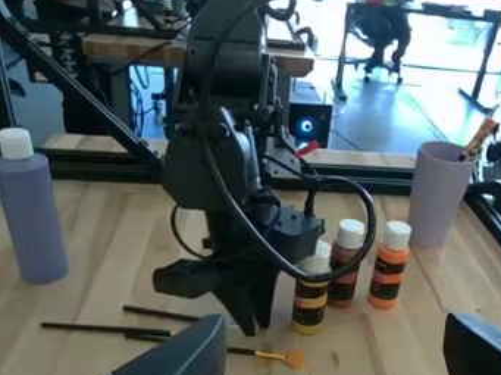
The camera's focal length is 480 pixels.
Reading the photo left to right like a line of English text, do you come to the orange bottle at (394, 247) before or after the photo's centre? Answer: after
Which way should a virtual pan shift the view, left or right, so that the purple cup drifts toward the centre? Answer: right
Measuring in pixels up from the bottom edge of the photo, is the purple bottle at (21, 165) at a greater height than the orange bottle at (394, 247)? Answer: yes
Which side of the purple cup, right or left from the camera's view, is nearer to the purple bottle at (21, 165) for a hand to reach in? Answer: left
Scanning this image left to right, as in English, would you reach the orange bottle at (394, 247) before or after the centre? Answer: after
